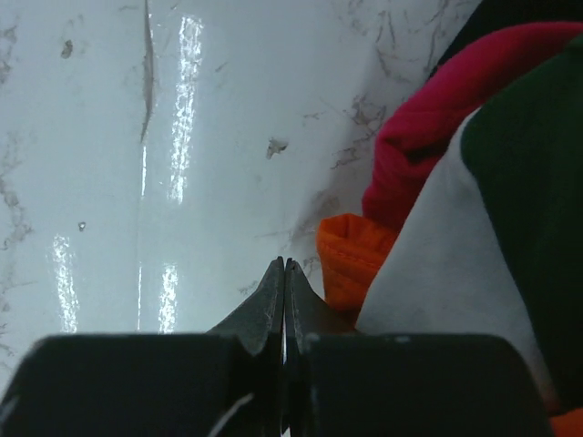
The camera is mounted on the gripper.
**Question:** Estimate the camera's range to point (15, 366).
**Answer:** Roughly 22.9 cm.

**Question:** Estimate the camera's range to point (455, 239).
**Answer:** Roughly 8.4 cm.

**Question:** Estimate the camera's range to point (206, 309).
**Answer:** Roughly 18.9 cm.

**Question:** Estimate the camera's range to point (88, 166).
**Answer:** Roughly 15.3 cm.

